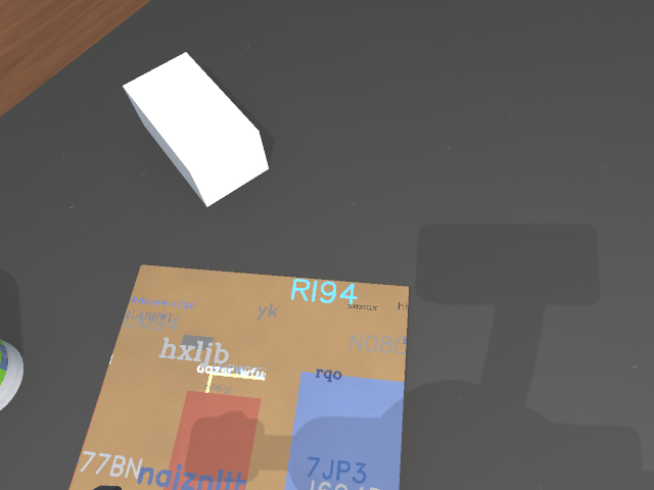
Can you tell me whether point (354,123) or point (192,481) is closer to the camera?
Point (192,481).
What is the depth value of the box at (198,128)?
Roughly 32.5 centimeters.
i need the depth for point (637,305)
Roughly 29.4 centimeters.
